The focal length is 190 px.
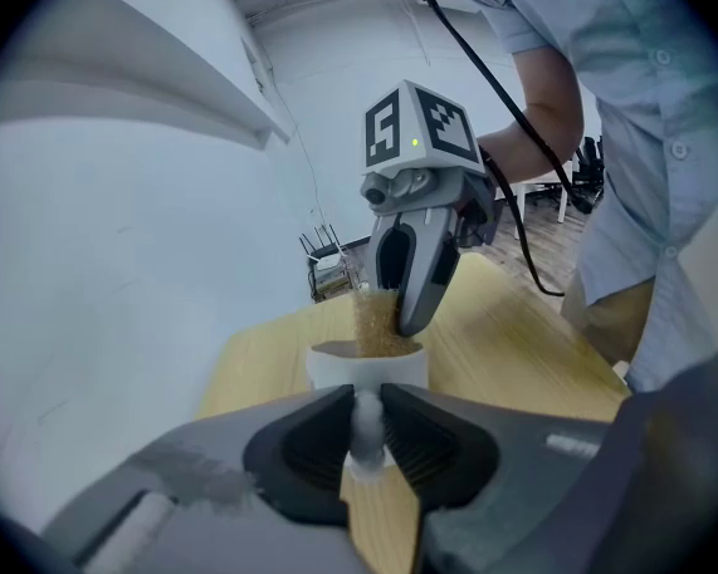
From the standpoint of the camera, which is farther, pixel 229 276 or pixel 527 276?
pixel 527 276

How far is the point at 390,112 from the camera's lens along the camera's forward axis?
0.113 m

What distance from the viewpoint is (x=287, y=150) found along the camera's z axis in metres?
1.555

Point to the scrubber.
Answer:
[375,328]

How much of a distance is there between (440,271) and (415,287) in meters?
0.022

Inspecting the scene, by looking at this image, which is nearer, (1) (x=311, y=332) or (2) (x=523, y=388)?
(2) (x=523, y=388)

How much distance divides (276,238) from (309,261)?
23.41 inches

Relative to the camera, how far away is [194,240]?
387 millimetres

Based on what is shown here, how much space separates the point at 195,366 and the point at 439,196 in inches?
18.86

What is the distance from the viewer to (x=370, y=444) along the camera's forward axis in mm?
95

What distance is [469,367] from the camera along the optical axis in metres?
0.209

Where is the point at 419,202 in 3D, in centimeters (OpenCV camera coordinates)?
(4.7, -6.6, 13.8)

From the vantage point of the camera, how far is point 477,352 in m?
0.221

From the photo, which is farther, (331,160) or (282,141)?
(331,160)

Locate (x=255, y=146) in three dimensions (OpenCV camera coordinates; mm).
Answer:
(-676, -925, 990)

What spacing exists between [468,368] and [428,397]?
6.75 inches

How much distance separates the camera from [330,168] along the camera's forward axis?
71.14 inches

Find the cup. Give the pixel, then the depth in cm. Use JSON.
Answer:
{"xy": [369, 368], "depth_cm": 11.1}

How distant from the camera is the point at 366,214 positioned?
6.954 ft
